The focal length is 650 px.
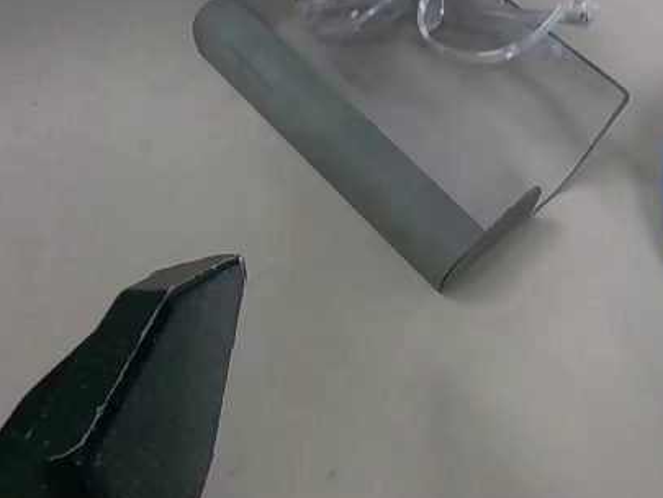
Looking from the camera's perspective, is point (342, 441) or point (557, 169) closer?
point (342, 441)

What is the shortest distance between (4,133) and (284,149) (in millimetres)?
106

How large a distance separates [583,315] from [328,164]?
111mm

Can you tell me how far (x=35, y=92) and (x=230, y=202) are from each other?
0.094 m

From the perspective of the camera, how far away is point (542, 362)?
8.93 inches

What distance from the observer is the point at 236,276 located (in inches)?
4.05

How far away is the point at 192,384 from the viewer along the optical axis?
0.272 ft

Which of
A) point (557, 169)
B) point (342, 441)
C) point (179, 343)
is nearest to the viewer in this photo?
point (179, 343)

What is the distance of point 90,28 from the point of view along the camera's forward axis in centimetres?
28.1

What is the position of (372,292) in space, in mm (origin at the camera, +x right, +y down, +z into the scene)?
(15, 16, 234)

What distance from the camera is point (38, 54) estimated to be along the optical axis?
0.272 m

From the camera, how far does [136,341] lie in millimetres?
71

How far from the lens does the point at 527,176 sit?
26.3 cm

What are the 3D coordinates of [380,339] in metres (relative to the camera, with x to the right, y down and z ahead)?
(0.017, 0.031, 0.225)

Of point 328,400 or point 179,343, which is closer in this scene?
point 179,343

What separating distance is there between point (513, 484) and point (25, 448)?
177 millimetres

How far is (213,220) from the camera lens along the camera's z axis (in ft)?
0.794

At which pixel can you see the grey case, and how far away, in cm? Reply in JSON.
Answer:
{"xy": [408, 162], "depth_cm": 23.5}
